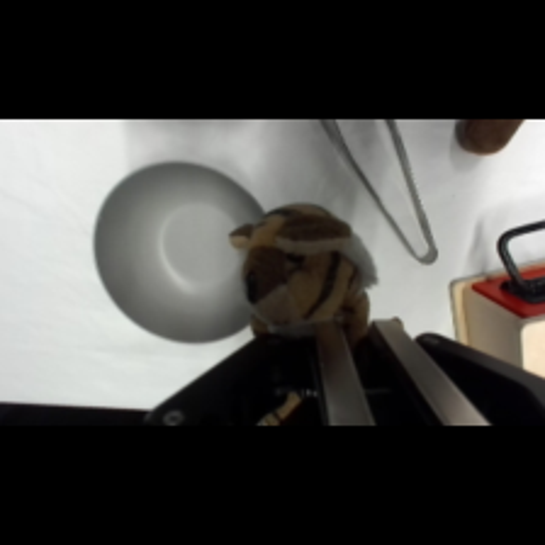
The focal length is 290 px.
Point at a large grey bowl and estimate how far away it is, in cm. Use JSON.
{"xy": [166, 256], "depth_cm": 33.8}
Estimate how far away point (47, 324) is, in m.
0.375
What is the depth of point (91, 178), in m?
0.320
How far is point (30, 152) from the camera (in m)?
0.313
